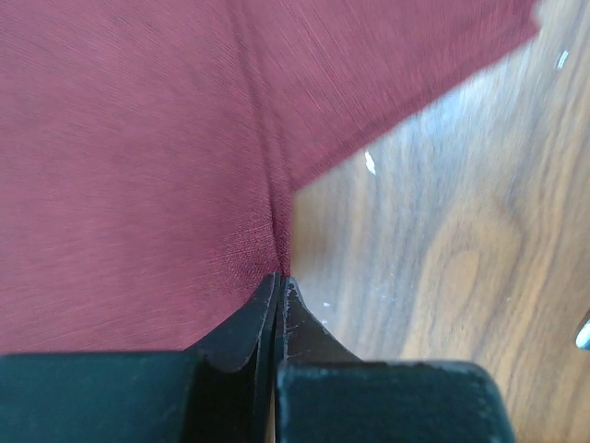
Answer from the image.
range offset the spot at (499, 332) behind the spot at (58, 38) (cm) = 4
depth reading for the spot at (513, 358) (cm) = 19
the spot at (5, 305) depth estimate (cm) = 19
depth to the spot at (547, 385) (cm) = 19
